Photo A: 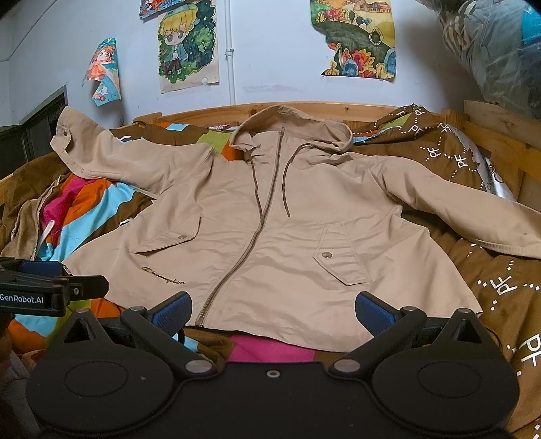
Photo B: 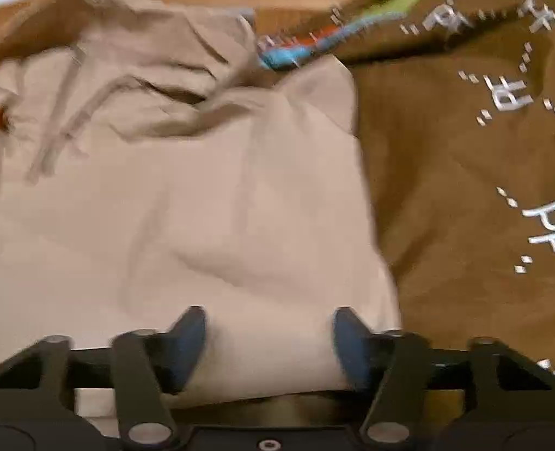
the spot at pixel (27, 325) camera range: 18 cm
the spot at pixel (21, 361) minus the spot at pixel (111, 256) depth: -12 cm
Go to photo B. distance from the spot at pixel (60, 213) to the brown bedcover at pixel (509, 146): 27 cm
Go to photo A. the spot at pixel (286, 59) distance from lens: 67 cm
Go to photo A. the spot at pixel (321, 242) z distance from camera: 39 cm
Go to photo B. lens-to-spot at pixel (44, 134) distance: 33 cm
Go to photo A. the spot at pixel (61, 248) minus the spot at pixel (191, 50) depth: -38 cm
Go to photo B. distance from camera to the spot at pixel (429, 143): 24 cm
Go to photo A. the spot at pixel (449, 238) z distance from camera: 32 cm
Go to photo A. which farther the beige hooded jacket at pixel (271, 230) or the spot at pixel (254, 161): the spot at pixel (254, 161)
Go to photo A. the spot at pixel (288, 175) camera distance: 57 cm
